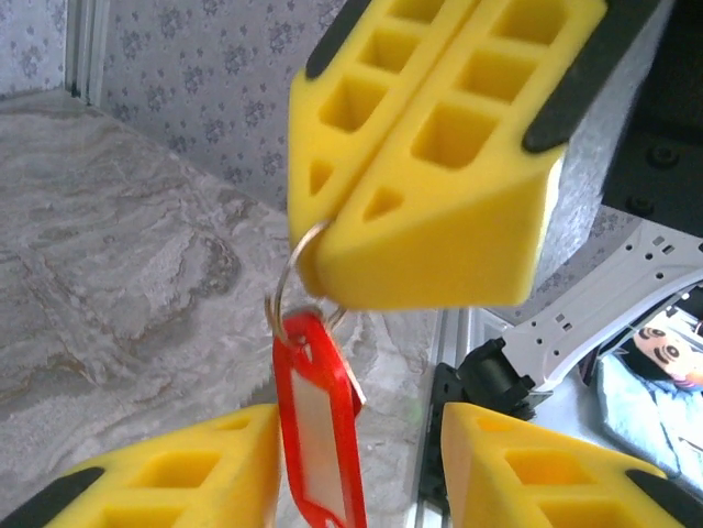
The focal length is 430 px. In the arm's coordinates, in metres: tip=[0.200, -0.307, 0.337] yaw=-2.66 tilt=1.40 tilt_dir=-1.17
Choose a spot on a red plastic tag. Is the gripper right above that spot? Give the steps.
Red plastic tag: pixel (319, 433)
Spot straight below the gripper: (362, 427)
Gap right in the picture ≈ -0.011 m
Gap up in the picture ≈ -0.008 m
Picture right, in the arm's axes = (cos(yaw), sin(yaw)) = (cos(-2.66), sin(-2.66)) = (-0.886, -0.463)
Picture up, in the arm's axes = (-sin(yaw), cos(yaw)) = (0.463, -0.886)
Move = gap right * picture right + gap up * picture up = -0.011 * (-0.886, -0.463) + (-0.008) * (0.463, -0.886) = (0.006, 0.012) m
New position = tip + move = (0.200, -0.307) + (0.006, 0.012) = (0.206, -0.295) m
Length of the move = sqrt(0.006^2 + 0.012^2) = 0.013 m
Lined up (within 0.02 m)? 0.013 < 0.02, so yes
